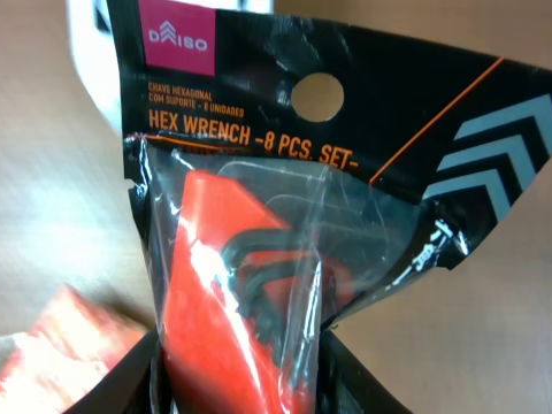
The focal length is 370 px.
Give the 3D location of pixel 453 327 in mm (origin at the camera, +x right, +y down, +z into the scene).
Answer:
(89, 61, 196)

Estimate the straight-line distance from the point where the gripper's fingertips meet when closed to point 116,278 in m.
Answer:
0.137

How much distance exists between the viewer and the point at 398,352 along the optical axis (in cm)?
19.4

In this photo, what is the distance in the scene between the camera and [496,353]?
0.193 m

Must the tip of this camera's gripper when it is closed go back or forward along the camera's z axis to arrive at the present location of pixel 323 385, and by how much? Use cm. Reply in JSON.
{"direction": "back", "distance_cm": 1.9}

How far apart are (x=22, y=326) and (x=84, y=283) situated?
0.044 meters

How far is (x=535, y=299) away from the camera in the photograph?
7.74 inches

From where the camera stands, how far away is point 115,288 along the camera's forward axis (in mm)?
204

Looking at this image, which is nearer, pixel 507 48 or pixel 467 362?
pixel 467 362

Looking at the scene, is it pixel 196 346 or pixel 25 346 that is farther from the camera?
pixel 25 346

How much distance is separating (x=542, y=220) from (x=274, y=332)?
0.620ft

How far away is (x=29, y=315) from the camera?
0.663ft

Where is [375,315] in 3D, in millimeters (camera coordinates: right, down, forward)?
(51, 56, 197)

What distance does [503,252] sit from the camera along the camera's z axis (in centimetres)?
20.1

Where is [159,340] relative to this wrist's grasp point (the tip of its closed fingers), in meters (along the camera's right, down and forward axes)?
(-0.016, -0.006, -0.016)

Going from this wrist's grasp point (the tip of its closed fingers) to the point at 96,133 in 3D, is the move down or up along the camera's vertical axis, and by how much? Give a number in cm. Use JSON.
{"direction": "up", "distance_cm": 7.9}

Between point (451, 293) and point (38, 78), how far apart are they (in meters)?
0.275

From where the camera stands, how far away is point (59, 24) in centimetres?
23.2

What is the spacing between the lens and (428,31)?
0.725ft

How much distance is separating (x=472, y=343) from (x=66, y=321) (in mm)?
199

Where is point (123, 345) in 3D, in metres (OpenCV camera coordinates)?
(-0.072, 0.065, 0.170)

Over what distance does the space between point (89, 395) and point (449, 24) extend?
0.248m

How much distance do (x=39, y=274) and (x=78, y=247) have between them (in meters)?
0.028

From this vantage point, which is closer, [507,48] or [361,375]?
[361,375]

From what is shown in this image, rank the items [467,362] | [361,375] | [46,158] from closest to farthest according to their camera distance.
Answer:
1. [361,375]
2. [467,362]
3. [46,158]

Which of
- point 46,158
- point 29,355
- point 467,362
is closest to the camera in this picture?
point 29,355

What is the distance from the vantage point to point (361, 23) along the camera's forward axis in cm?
22.4
